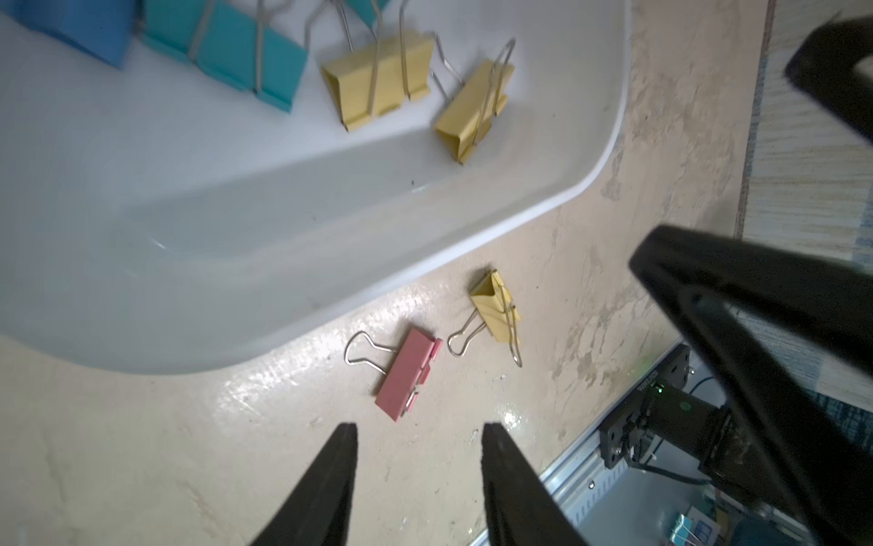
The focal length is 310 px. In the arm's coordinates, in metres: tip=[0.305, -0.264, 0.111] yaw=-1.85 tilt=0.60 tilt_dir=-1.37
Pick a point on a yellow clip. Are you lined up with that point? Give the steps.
Yellow clip: pixel (462, 126)
Spot straight below the gripper: (336, 331)
Offset right in the image ≈ 0.065 m
Offset up in the image ≈ 0.103 m
Image right, in the arm's axes = (cos(yaw), sin(yaw)) = (cos(-1.85), sin(-1.85)) = (-0.276, -0.961)
Image up, in the arm's axes = (-sin(yaw), cos(yaw)) = (0.961, -0.276)
Move = offset right * image right + offset up * image up = 0.065 * (-0.276, -0.961) + 0.103 * (0.961, -0.276) = (0.081, -0.091) m
New position = tip + move = (0.305, -0.264) + (0.081, -0.091) = (0.386, -0.355) m
Distance to move = sqrt(0.081^2 + (-0.091)^2) = 0.122 m
Lined up (within 0.02 m)? 0.122 >= 0.02, so no
